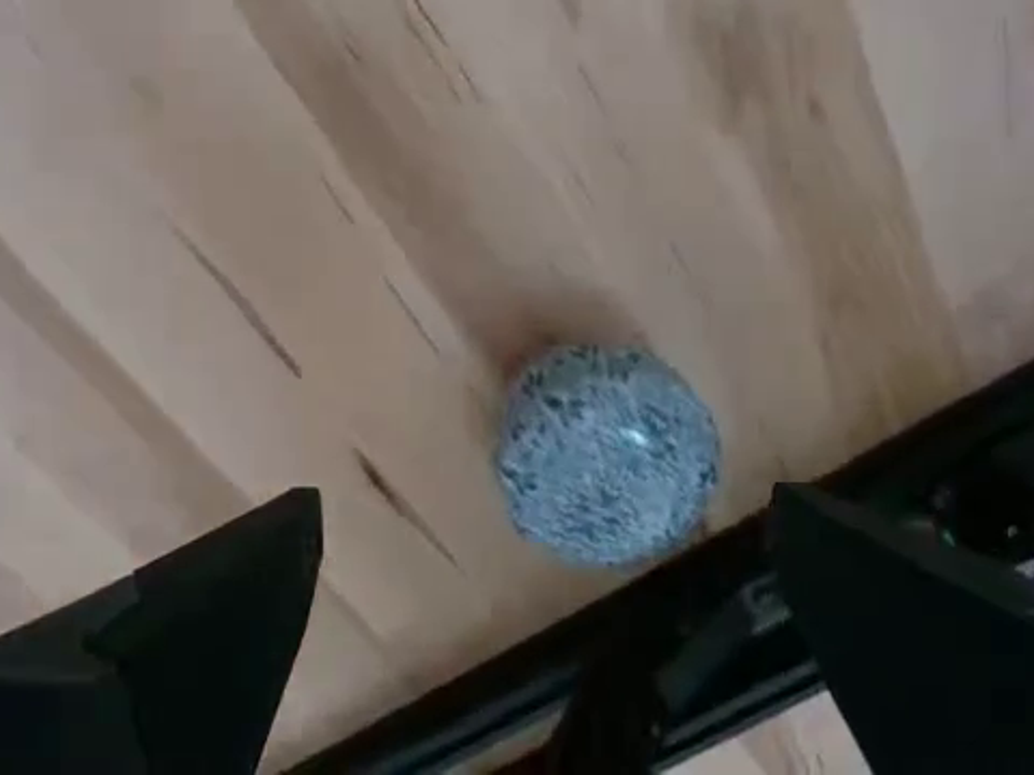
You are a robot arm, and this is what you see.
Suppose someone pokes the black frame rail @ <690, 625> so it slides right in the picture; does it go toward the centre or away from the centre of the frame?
away from the centre

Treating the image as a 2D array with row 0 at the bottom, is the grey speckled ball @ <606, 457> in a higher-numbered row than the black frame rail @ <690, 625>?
yes

